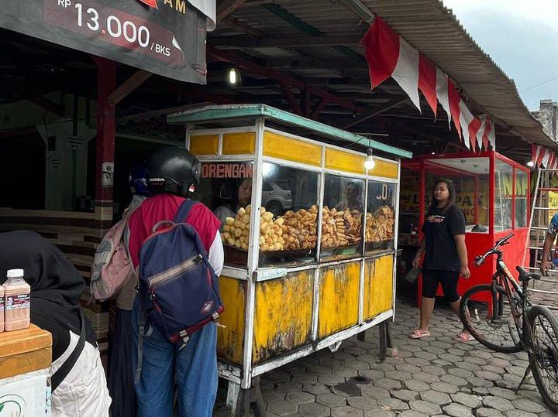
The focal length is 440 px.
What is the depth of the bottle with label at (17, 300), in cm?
129.4
